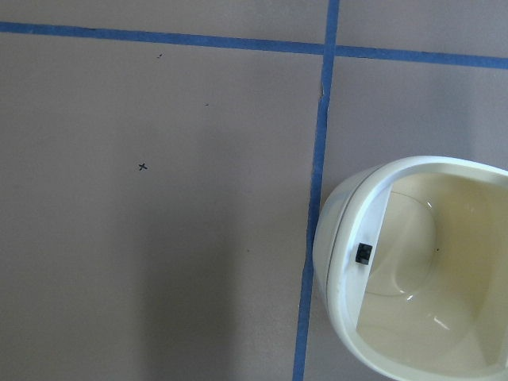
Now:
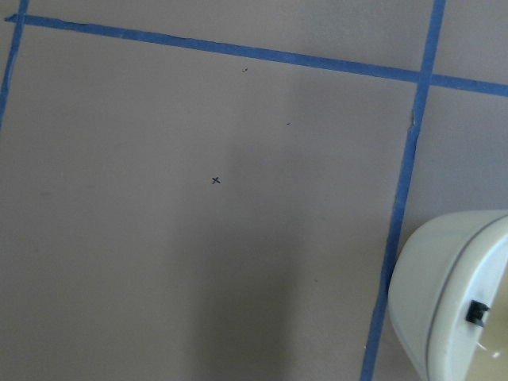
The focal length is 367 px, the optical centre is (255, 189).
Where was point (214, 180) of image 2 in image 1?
[141, 167]
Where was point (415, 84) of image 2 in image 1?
[321, 56]
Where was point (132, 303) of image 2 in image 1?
[74, 294]
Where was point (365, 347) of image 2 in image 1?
[299, 306]
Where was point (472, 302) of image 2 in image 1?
[360, 244]
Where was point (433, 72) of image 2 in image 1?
[337, 43]
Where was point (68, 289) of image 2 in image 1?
[8, 289]
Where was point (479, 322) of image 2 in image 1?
[366, 262]
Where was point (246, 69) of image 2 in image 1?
[160, 54]
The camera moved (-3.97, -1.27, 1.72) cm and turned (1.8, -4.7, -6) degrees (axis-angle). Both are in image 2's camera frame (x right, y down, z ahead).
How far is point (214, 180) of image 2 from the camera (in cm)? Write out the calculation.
Match in image 1: (141, 167)
Lens distortion: small
Without the rotation = (141, 167) rotated by (-1.8, 4.7, 6) degrees = (176, 169)
Disparity in x = 176 − 214 = -38 px
Pixels from centre = 176 − 255 = -79 px
Depth = (focal length × move right − pixels from centre × move ahead) / disparity = (367 × (-3.97) − (-79) × 1.72) / (-38) = (-1456.99 − (-135.88)) / (-38) = -1321.11 / (-38) = 34.8 cm
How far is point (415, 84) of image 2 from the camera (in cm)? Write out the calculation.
Match in image 1: (321, 56)
Lens distortion: small
Without the rotation = (321, 56) rotated by (-1.8, 4.7, 6) degrees = (365, 76)
Disparity in x = 365 − 415 = -50 px
Pixels from centre = 365 − 255 = 110 px
Depth = (focal length × move right − pixels from centre × move ahead) / disparity = (367 × (-3.97) − 110 × 1.72) / (-50) = (-1456.99 − 189.2) / (-50) = -1646.19 / (-50) = 32.9 cm
